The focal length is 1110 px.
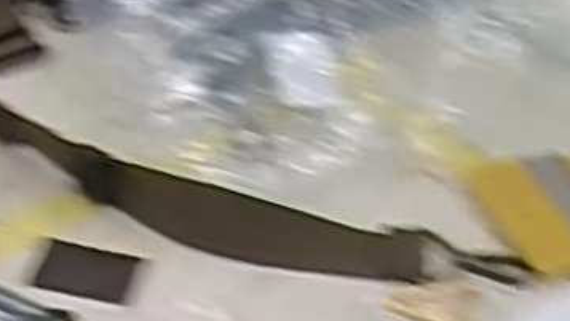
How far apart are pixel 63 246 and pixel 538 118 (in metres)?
0.300

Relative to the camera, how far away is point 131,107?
25.04 inches

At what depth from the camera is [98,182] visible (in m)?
0.602

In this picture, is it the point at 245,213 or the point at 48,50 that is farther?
the point at 48,50

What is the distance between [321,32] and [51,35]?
18.1 centimetres

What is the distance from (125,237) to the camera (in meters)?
0.591

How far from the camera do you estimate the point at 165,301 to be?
55.0 cm

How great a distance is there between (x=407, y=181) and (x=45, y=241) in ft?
0.660

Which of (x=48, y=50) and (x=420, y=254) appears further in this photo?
(x=48, y=50)

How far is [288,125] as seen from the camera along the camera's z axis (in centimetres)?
64.0

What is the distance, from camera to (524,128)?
677 mm

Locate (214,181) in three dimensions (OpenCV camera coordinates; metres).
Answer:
(-0.038, 0.011, 0.604)

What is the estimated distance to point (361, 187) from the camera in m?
0.615

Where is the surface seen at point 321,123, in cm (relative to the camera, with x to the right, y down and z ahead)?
(2.1, -2.1, 64.4)

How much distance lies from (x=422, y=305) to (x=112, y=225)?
0.170 m

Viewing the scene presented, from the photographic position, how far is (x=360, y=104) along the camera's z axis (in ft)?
2.142

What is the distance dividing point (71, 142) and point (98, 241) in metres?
0.057

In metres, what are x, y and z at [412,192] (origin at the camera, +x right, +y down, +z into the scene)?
(0.070, 0.018, 0.614)

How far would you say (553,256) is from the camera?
621 millimetres

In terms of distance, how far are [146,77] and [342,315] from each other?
18.4 cm
